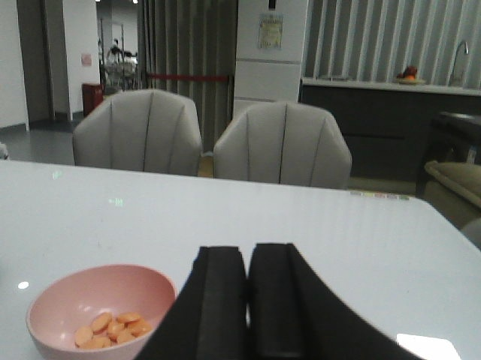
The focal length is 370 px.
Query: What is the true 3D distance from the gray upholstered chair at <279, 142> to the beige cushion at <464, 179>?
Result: 0.720 m
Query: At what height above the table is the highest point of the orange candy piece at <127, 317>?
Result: 0.016 m
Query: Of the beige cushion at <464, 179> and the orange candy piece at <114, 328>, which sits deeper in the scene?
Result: The beige cushion
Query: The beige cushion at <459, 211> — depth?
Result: 1.379 m
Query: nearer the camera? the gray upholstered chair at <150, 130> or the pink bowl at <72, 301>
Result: The pink bowl
